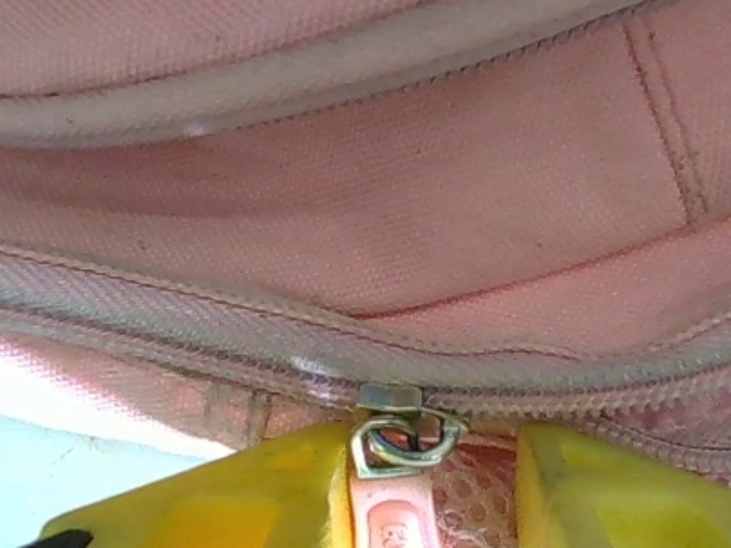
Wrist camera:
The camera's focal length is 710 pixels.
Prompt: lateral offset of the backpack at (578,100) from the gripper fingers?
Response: Right by 1.4 cm.

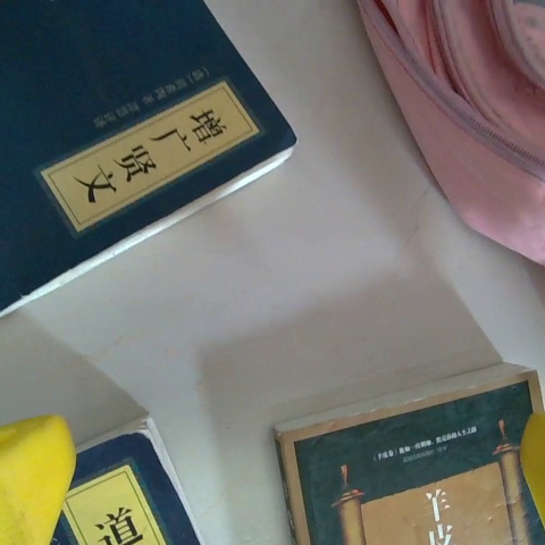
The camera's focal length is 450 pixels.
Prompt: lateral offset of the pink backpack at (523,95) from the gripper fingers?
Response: Right by 11.9 cm.

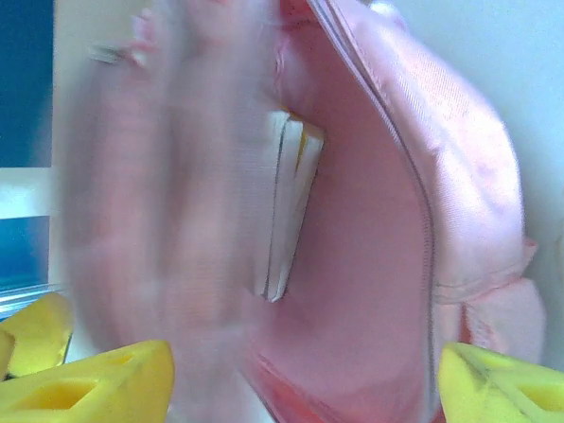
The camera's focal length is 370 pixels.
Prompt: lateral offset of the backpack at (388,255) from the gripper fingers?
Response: Right by 5.1 cm.

